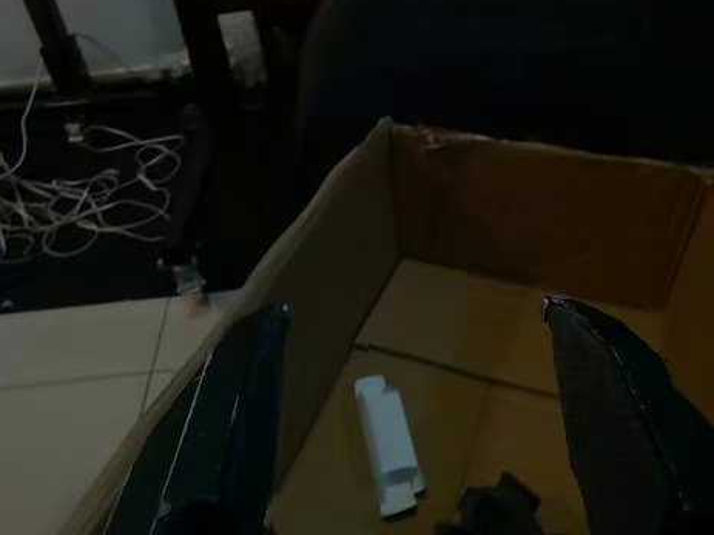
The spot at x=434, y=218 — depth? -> 0.628 m
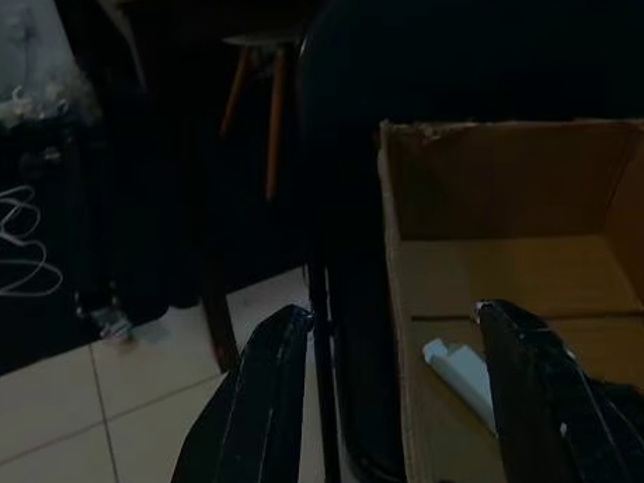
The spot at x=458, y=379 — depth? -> 0.545 m
